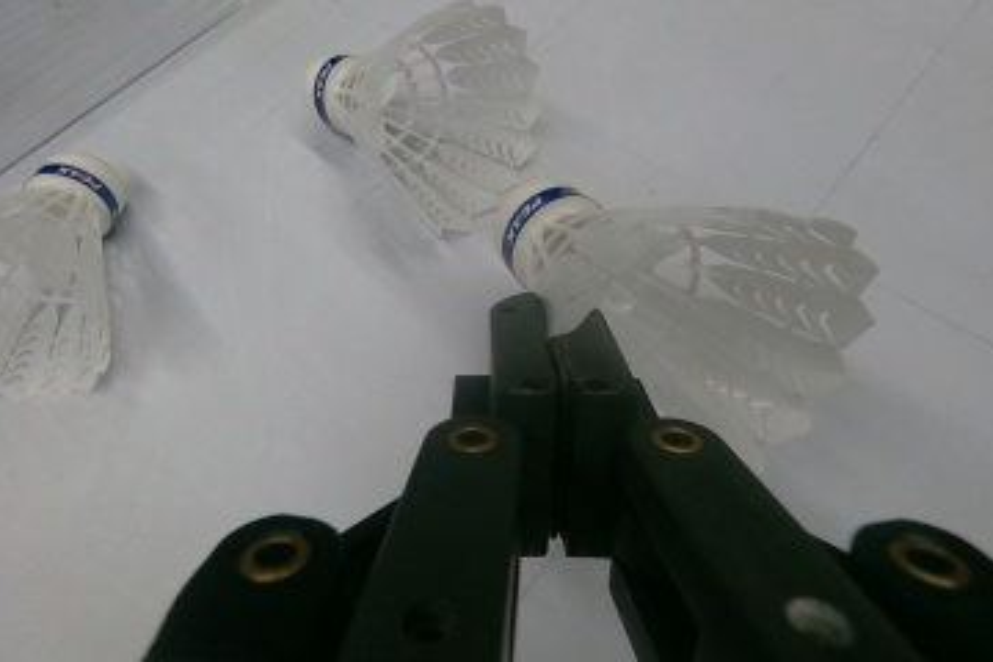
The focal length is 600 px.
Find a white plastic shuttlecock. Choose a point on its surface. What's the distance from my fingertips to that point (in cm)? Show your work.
Where the fingertips would meet: pixel (540, 365), depth ≈ 11.2 cm
White plastic shuttlecock: pixel (9, 296), depth ≈ 18.8 cm
Forward = object depth - fingertip depth = 18.8 - 11.2 = 7.6 cm
Right of the fingertips ≈ -16.1 cm
Down from the fingertips ≈ -1.7 cm
Total distance = √(forward² + right² + down²) = √(7.6² + (-16.1)² + (-1.7)²) = 17.9 cm
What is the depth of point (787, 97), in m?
0.206
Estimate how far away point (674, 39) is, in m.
0.225
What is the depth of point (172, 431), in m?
0.171
